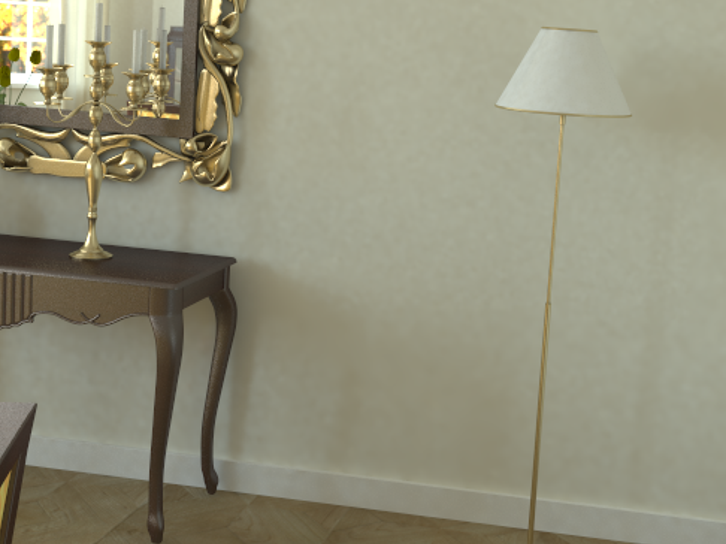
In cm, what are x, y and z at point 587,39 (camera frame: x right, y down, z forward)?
(60, -62, 350)

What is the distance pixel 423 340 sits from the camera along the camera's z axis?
4.16m

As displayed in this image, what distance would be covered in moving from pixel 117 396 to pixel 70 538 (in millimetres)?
610

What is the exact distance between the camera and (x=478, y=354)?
412cm

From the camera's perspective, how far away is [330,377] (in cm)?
426

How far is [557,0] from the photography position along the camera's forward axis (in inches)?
153

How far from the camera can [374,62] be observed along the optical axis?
4.05 metres

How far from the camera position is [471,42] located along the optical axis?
13.0 feet

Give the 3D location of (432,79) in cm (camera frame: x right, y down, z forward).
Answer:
(21, -58, 401)

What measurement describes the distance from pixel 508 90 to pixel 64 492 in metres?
1.93

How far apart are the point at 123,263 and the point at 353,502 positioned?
1.06 m

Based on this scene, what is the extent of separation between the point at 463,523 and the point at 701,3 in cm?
175

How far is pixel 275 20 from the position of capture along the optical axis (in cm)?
411

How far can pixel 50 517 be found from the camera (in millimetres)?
4108

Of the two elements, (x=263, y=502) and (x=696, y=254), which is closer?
(x=696, y=254)

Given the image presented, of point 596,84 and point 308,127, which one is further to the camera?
point 308,127

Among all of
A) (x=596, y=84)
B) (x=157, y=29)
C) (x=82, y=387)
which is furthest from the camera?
(x=82, y=387)

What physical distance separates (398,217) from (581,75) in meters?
0.87

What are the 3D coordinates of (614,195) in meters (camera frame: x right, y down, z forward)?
(0.76, -0.23, 3.93)

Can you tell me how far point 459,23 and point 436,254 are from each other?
2.34ft

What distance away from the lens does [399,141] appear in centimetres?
407

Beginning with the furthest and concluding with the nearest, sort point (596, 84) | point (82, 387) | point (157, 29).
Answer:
1. point (82, 387)
2. point (157, 29)
3. point (596, 84)
